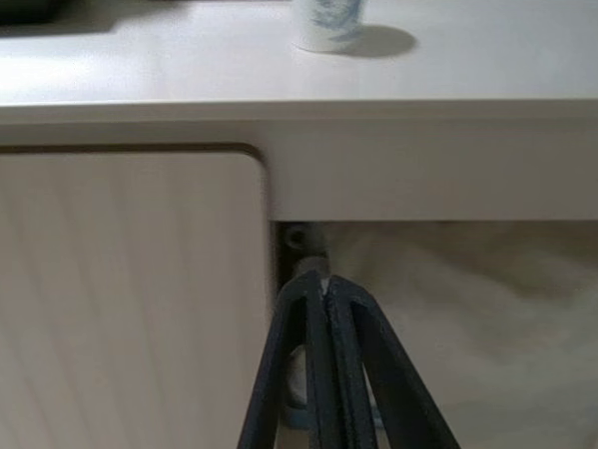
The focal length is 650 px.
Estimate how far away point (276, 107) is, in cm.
46.1
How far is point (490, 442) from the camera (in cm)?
80.6
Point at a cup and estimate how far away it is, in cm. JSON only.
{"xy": [327, 36], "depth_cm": 50.8}
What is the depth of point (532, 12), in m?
0.580
